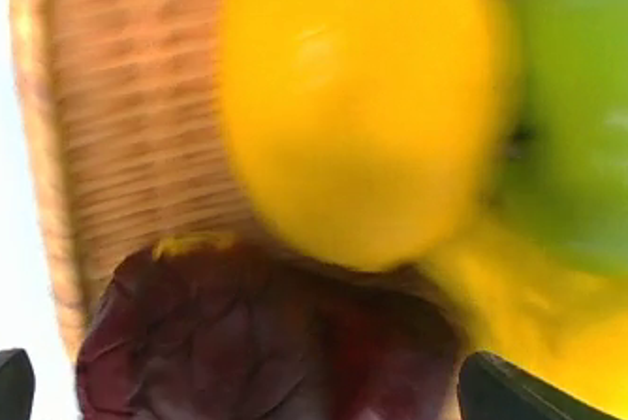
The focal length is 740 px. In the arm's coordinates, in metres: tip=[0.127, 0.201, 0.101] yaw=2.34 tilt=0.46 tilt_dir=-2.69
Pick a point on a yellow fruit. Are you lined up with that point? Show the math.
Yellow fruit: at (365, 59)
Where the gripper would land: (235, 323)
Offset right in the picture ≈ 0.025 m
Offset up in the picture ≈ 0.056 m
Picture right, in the arm's axes = (cos(yaw), sin(yaw)) = (cos(2.34), sin(2.34)) = (-0.696, 0.718)
Picture up, in the arm's axes = (-sin(yaw), cos(yaw)) = (-0.718, -0.696)
Move = offset right × picture right + offset up × picture up = 0.025 × (-0.696, 0.718) + 0.056 × (-0.718, -0.696) = (-0.058, -0.021) m
Goal = tip + move = (0.127, 0.201) + (-0.058, -0.021) = (0.069, 0.180) m
Length of the move = √((-0.058)² + (-0.021)²) = 0.062 m
Lined up (within 0.02 m)? 0.062 ≥ 0.02, so no
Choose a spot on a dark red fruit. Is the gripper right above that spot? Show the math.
Dark red fruit: at (198, 364)
Where the gripper would land: (235, 323)
Offset right in the picture ≈ -0.009 m
Offset up in the picture ≈ -0.008 m
Picture right, in the arm's axes = (cos(yaw), sin(yaw)) = (cos(2.34), sin(2.34)) = (-0.696, 0.718)
Picture up, in the arm's axes = (-sin(yaw), cos(yaw)) = (-0.718, -0.696)
Move = offset right × picture right + offset up × picture up = -0.009 × (-0.696, 0.718) + (-0.008) × (-0.718, -0.696) = (0.012, -0.001) m
Goal = tip + move = (0.127, 0.201) + (0.012, -0.001) = (0.139, 0.200) m
Length of the move = √(0.012² + (-0.001)²) = 0.012 m
Lined up (within 0.02 m)? 0.012 < 0.02, so yes
